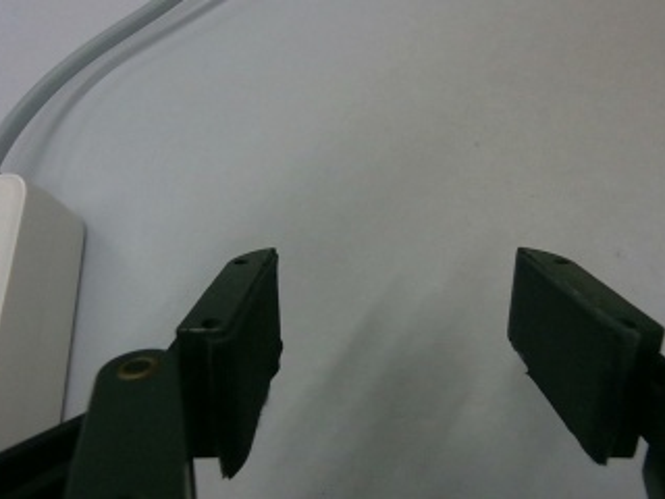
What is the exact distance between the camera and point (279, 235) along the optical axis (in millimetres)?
154

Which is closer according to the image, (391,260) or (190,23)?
(391,260)

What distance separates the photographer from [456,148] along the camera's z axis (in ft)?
0.506

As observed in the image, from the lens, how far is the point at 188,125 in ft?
0.612

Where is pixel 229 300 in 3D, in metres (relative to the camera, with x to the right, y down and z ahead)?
(-0.017, 0.009, 0.077)

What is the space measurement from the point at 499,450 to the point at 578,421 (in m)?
0.045

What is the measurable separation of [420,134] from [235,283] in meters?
0.104

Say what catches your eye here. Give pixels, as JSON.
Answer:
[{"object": "cable", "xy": [55, 84]}]

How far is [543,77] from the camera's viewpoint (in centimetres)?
16.0

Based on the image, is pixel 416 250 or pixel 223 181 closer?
pixel 416 250

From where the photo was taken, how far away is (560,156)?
0.144m

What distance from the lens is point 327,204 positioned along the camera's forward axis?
0.509ft

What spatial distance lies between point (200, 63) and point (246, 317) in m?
0.165

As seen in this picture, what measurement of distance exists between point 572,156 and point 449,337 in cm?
7.4

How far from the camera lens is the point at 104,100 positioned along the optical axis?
0.205m

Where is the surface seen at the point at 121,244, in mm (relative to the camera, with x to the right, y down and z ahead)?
(-76, -2, 167)

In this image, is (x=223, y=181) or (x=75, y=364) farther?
(x=223, y=181)

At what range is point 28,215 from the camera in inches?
5.72
